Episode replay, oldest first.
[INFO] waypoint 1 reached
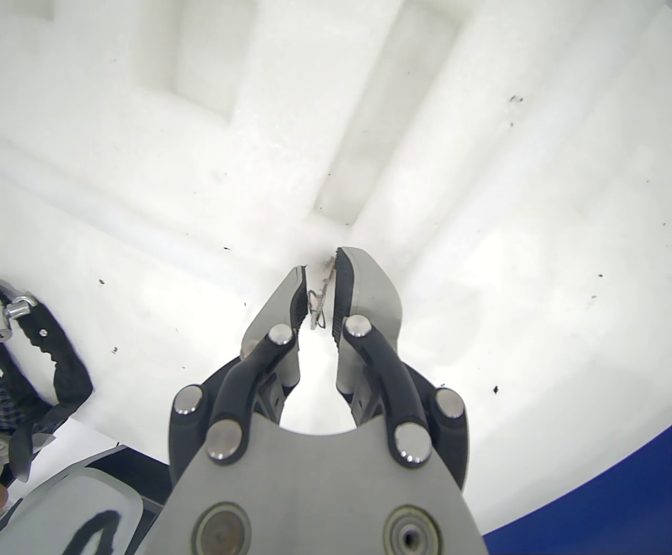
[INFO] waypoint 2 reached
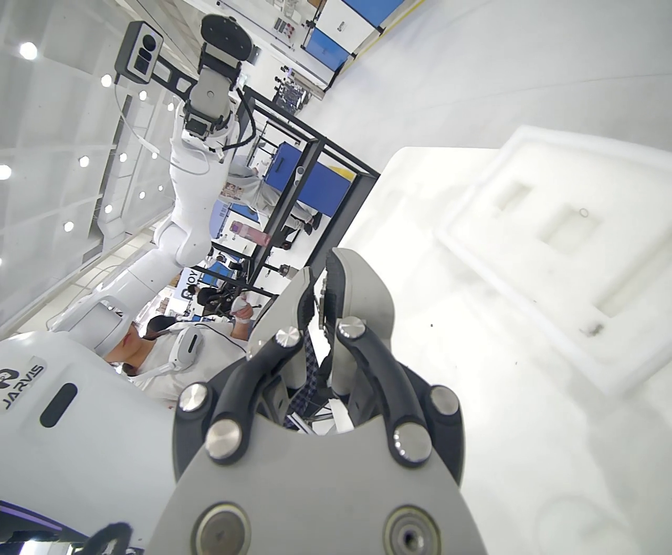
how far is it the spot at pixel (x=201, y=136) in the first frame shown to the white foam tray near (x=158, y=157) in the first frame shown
1.1 inches

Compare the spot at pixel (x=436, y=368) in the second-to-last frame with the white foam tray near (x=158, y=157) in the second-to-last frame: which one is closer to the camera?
the white foam tray near (x=158, y=157) in the second-to-last frame

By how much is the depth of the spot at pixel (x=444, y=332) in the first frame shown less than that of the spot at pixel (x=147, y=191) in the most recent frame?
222.6 inches

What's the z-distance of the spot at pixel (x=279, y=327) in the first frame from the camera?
3.4 inches

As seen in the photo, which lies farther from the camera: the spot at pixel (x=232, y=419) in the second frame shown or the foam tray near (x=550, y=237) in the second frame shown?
the foam tray near (x=550, y=237) in the second frame shown

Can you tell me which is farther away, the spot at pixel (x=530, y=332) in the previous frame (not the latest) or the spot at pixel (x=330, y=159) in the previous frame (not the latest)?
the spot at pixel (x=530, y=332) in the previous frame (not the latest)

